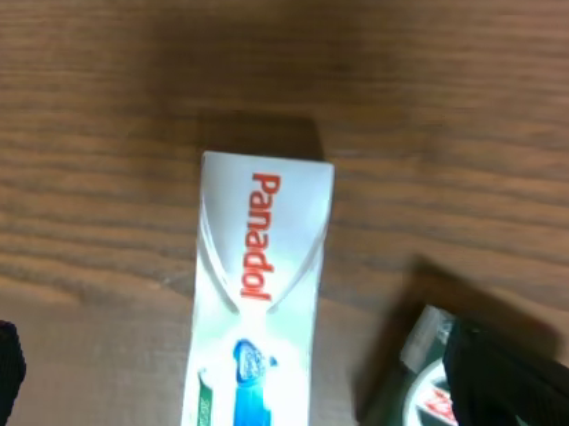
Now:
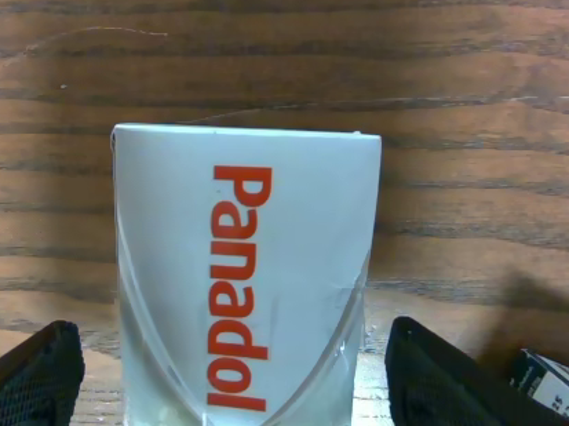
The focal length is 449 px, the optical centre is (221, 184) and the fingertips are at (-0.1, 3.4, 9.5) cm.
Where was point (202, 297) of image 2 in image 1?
[242, 238]
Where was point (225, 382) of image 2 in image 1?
[250, 284]
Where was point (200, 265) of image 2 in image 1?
[242, 221]
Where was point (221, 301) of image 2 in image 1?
[251, 240]
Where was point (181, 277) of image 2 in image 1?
[231, 227]
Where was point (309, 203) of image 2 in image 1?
[297, 194]
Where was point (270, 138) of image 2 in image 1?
[281, 161]
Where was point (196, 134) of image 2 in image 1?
[244, 157]
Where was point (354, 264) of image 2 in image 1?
[318, 226]
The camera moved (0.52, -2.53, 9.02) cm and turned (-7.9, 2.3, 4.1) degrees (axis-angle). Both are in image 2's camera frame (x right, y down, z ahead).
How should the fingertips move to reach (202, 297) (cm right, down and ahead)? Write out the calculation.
Same point in image 1: (242, 238)
Lens distortion: small
Corrected for the turn = (242, 238) rotated by (7.9, -2.3, -4.1) degrees = (225, 175)
Disparity in y = 175 - 297 = -122 px
Pixels from centre = 175 - 184 = -9 px
Depth = (focal length * move down - pixels from centre * move ahead) / disparity = (449 * (-2.53) - (-9) * 9.02) / (-122) = (-1135.97 - (-81.18)) / (-122) = -1054.79 / (-122) = 8.6 cm
Right of the camera = (x - centre x) * depth / focal length = (202 - 221) * 8.6 / 449 = -0.4 cm
Down from the camera = (y - centre y) * depth / focal length = (297 - 184) * 8.6 / 449 = 2.2 cm
From the fingertips = (right, down, depth) - fingertips = (-0.4, 2.2, 8.6) - (-0.1, 3.4, 9.5) = (-0.3, -1.2, -0.9) cm
Between the fingers? maybe
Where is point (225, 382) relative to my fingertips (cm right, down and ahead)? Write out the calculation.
Same point in image 1: (250, 284)
Lens distortion: small
Corrected for the turn = (250, 284) rotated by (7.9, -2.3, -4.1) degrees = (236, 219)
Disparity in y = 219 - 382 = -163 px
Pixels from centre = 219 - 184 = 35 px
Depth = (focal length * move down - pixels from centre * move ahead) / disparity = (449 * (-2.53) - 35 * 9.02) / (-163) = (-1135.97 - 315.7) / (-163) = -1451.67 / (-163) = 8.9 cm
Right of the camera = (x - centre x) * depth / focal length = (225 - 221) * 8.9 / 449 = 0.1 cm
Down from the camera = (y - centre y) * depth / focal length = (382 - 184) * 8.9 / 449 = 3.9 cm
From the fingertips = (right, down, depth) - fingertips = (0.1, 3.9, 8.9) - (-0.1, 3.4, 9.5) = (0.2, 0.5, -0.6) cm
Between the fingers? yes
